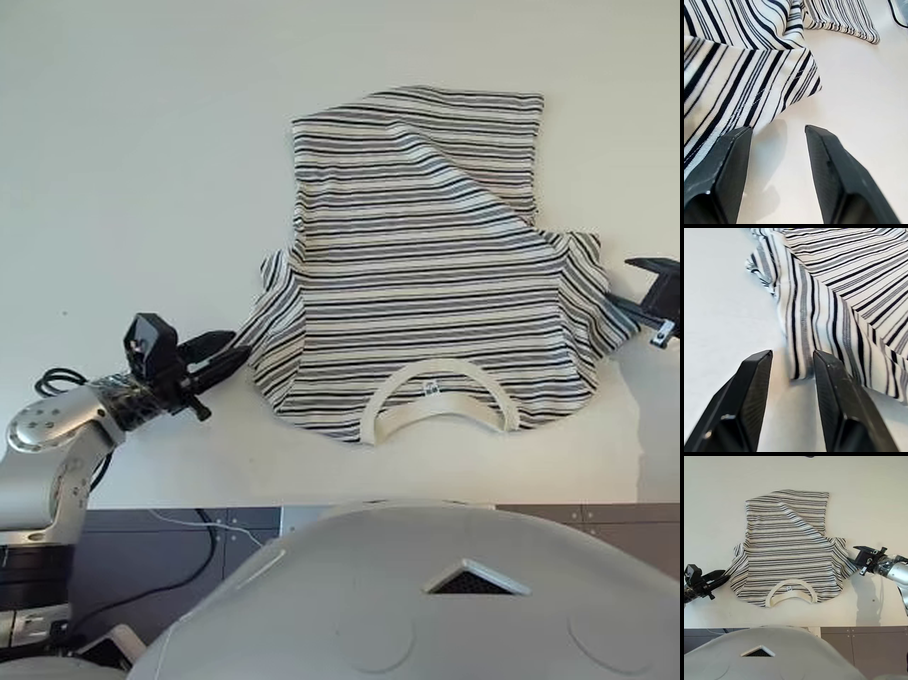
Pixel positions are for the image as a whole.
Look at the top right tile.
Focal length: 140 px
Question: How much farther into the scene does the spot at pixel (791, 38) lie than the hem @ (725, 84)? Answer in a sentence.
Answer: The depth of the spot at pixel (791, 38) exceeds that of the hem @ (725, 84) by 47 millimeters.

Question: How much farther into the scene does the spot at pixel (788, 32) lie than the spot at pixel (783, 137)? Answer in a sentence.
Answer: The depth of the spot at pixel (788, 32) exceeds that of the spot at pixel (783, 137) by 20 millimeters.

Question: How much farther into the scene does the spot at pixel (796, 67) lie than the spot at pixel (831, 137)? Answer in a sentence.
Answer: The depth of the spot at pixel (796, 67) exceeds that of the spot at pixel (831, 137) by 55 millimeters.

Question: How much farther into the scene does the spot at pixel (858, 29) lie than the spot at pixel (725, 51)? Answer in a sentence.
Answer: The depth of the spot at pixel (858, 29) exceeds that of the spot at pixel (725, 51) by 163 millimeters.

